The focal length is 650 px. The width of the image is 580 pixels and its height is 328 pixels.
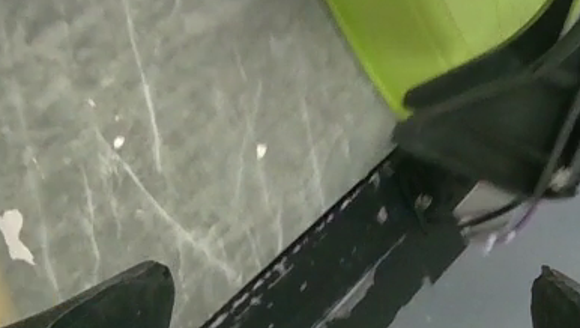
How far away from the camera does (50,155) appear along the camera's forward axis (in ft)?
1.334

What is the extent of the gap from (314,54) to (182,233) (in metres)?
0.180

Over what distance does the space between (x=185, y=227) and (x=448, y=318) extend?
0.921ft

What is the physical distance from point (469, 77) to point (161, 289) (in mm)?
271

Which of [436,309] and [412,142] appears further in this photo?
[436,309]

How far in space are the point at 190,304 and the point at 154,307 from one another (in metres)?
0.320

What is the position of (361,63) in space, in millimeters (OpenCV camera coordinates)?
(62, -85, 555)

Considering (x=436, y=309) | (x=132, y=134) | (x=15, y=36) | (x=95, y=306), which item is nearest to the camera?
(x=95, y=306)

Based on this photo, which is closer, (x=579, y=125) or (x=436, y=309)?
(x=579, y=125)

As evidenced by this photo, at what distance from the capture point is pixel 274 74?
505 millimetres

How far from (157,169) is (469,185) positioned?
0.305m

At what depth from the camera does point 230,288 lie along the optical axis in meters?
0.470

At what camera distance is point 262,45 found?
1.637ft

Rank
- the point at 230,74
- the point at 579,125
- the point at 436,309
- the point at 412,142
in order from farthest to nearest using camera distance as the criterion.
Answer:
1. the point at 436,309
2. the point at 230,74
3. the point at 412,142
4. the point at 579,125

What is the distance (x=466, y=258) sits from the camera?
2.020 ft

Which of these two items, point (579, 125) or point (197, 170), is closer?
point (579, 125)

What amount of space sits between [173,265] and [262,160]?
103mm

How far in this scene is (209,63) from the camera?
0.473m

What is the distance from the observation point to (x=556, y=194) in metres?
0.330

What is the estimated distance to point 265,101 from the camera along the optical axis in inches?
19.61

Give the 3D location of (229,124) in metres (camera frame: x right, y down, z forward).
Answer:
(-0.042, -0.028, 0.478)

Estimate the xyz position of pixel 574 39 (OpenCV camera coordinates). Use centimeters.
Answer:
(12.8, -5.6, 28.0)

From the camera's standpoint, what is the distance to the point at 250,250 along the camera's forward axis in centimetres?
48.1
